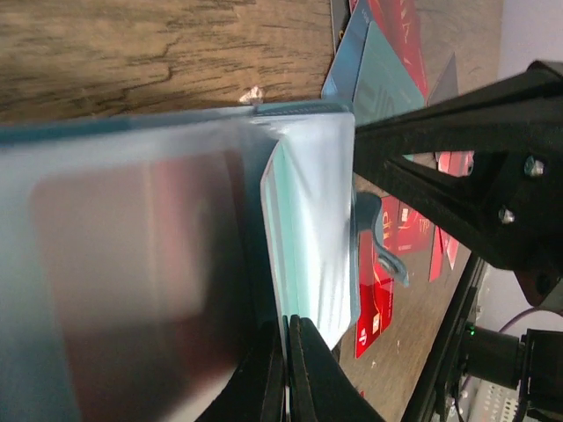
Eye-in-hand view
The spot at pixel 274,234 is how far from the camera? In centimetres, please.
9.9 centimetres
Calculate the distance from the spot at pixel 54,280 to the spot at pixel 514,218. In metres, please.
0.143 metres
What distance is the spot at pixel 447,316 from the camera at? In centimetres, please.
40.1 centimetres
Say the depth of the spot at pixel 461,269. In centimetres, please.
44.2 centimetres
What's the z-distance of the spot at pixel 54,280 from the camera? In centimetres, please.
6.0 centimetres
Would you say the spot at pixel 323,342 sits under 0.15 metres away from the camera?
yes
